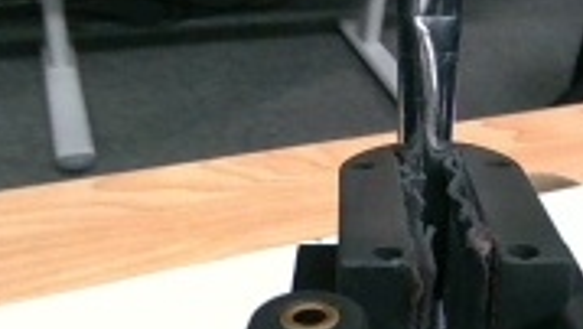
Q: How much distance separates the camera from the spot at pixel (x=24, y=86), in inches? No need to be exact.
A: The depth is 62 inches.
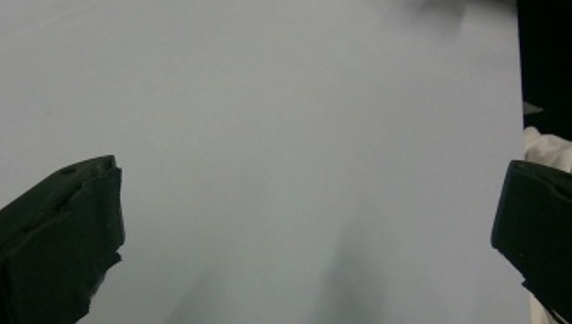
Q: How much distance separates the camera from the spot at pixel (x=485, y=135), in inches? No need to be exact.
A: The depth is 9 inches.
